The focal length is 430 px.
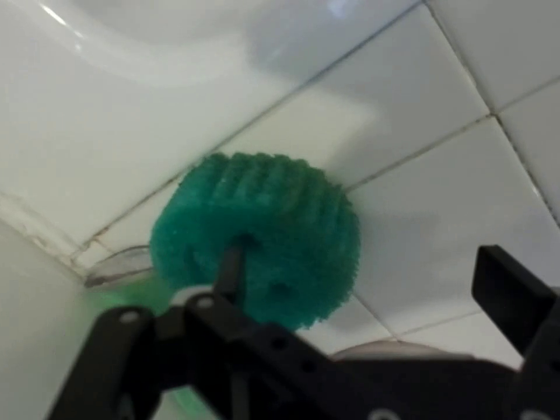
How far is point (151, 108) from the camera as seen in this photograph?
200mm

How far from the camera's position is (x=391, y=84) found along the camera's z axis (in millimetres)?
172

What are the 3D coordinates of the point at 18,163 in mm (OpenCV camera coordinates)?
(-144, -26, 237)

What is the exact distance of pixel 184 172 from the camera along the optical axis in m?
0.219

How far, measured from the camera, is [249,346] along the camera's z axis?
8.9cm

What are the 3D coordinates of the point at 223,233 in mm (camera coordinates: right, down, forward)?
(-25, 10, 185)

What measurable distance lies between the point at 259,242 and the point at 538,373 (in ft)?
0.388

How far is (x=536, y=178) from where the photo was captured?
18.5 cm

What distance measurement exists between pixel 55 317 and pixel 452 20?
25.2 cm

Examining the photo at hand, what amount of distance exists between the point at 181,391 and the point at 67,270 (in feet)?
0.340

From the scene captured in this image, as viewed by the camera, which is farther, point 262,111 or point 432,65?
point 262,111

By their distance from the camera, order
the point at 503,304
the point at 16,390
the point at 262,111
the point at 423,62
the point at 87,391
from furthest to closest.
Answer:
the point at 16,390 → the point at 262,111 → the point at 423,62 → the point at 503,304 → the point at 87,391

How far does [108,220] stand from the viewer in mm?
250

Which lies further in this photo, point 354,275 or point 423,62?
point 354,275

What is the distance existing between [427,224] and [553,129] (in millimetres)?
67

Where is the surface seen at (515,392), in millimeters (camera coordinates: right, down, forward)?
(41, 32, 74)

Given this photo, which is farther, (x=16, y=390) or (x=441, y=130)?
(x=16, y=390)

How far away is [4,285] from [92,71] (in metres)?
0.134

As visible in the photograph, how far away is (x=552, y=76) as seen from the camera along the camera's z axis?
0.159 m

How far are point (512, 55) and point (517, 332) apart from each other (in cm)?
9.9

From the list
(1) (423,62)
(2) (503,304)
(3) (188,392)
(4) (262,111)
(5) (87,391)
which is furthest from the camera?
(3) (188,392)

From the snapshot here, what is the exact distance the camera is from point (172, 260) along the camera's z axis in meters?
0.203

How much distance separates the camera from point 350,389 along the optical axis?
2.95 inches
